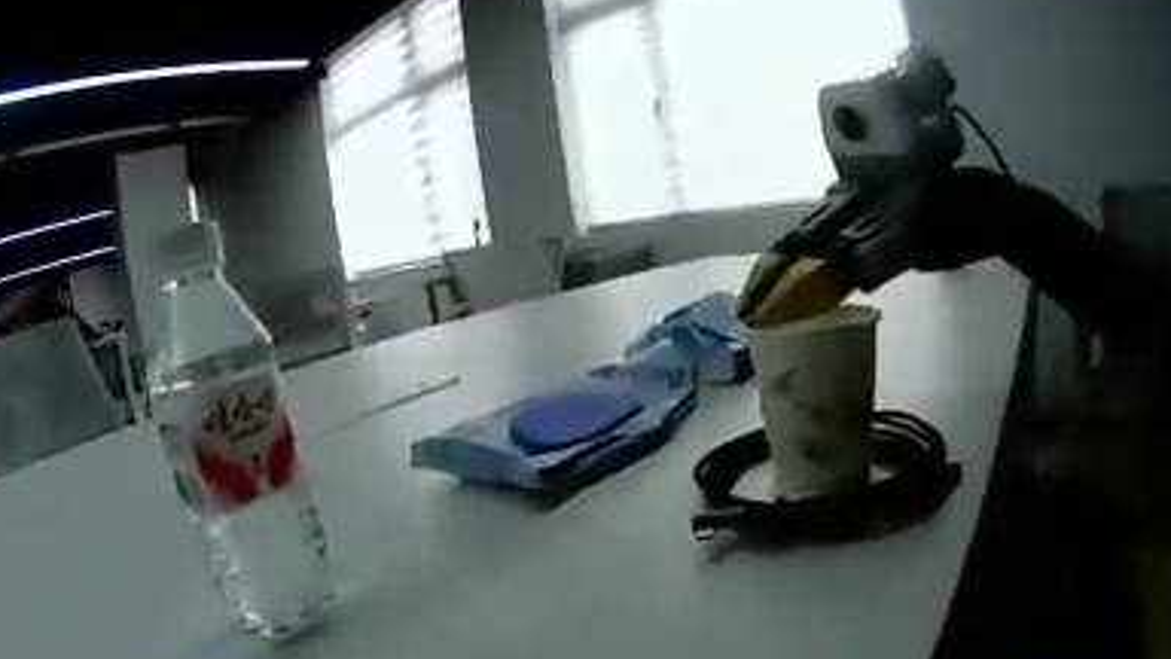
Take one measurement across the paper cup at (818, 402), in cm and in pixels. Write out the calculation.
Real size ≈ 5.3 cm
Edge pixels: (764, 413), (872, 392)
Size in pixels = √((872 − 764)² + (413 − 392)²) = 110 px
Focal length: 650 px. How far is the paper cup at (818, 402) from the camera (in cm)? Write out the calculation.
Depth = focal length × real size ÷ size in pixels = 650 × 5.3 ÷ 110 = 31.3 cm
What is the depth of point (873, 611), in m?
0.214
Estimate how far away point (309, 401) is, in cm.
76.8
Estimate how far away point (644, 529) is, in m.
0.308
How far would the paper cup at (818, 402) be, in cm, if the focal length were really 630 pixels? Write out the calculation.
Depth = focal length × real size ÷ size in pixels = 630 × 5.3 ÷ 110 = 30.4 cm
